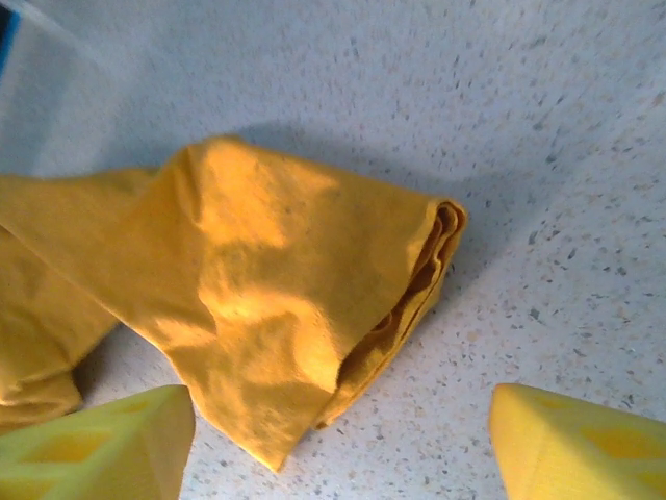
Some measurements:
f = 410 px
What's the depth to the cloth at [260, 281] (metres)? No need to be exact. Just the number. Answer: 0.20
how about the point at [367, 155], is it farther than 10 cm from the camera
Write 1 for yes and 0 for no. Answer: 1
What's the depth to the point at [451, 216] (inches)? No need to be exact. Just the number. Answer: 6
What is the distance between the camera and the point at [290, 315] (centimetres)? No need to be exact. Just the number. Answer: 19
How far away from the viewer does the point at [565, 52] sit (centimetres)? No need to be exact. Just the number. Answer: 18
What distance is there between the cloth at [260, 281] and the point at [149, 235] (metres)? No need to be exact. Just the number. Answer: 0.09
